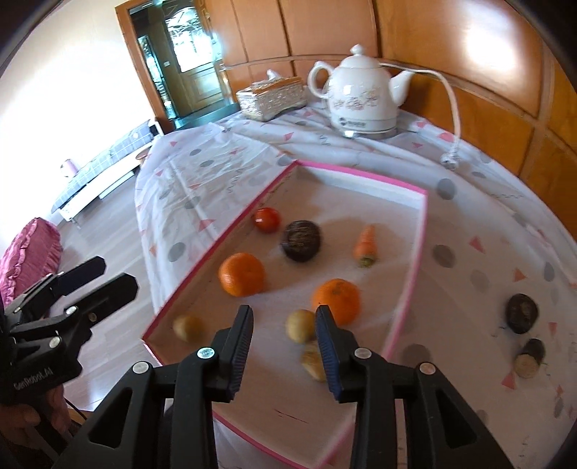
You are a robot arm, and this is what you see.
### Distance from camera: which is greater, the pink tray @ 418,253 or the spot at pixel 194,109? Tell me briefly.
The spot at pixel 194,109 is farther.

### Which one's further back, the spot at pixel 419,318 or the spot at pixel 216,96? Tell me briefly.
The spot at pixel 216,96 is further.

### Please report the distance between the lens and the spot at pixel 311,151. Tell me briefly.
About 362 millimetres.

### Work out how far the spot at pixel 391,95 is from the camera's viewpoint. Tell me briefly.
Around 304 millimetres.

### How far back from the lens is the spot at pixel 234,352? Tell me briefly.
79 millimetres from the camera.

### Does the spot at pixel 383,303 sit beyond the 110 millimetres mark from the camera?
Yes

